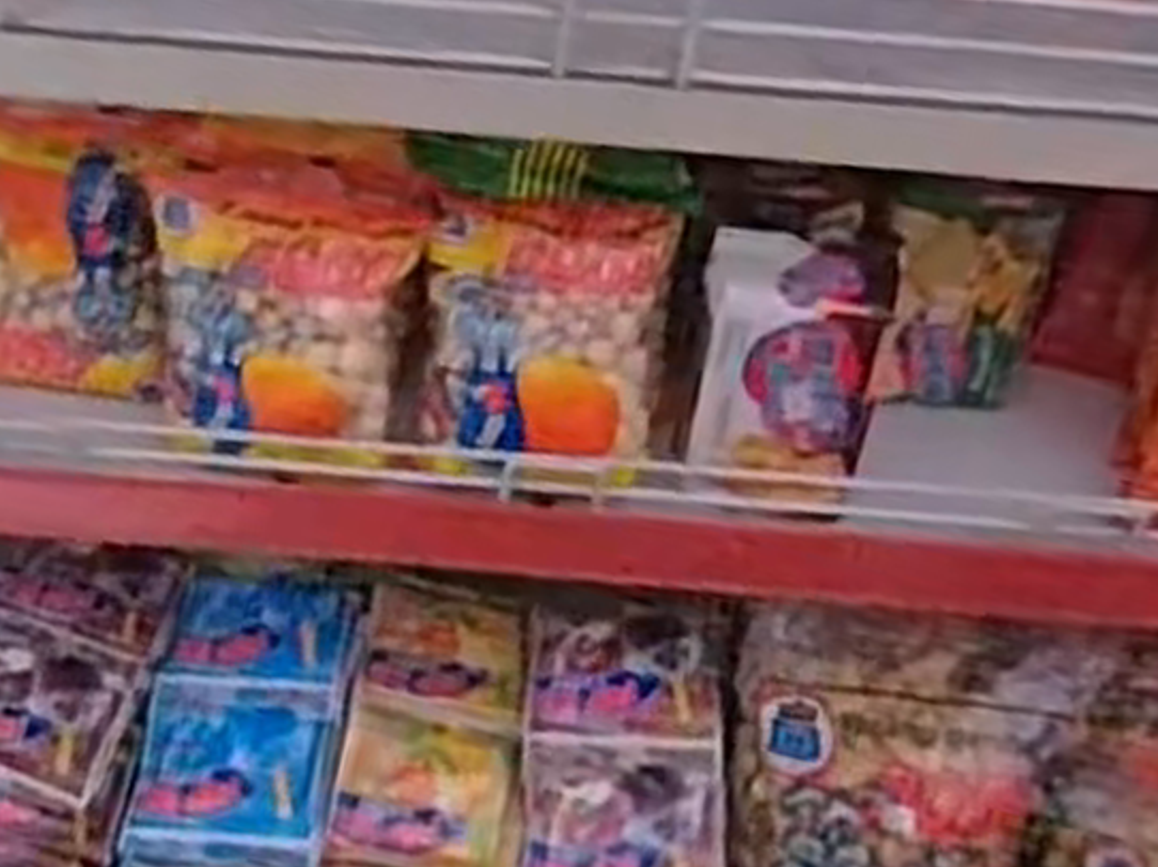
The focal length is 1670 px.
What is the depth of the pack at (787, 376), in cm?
70.7
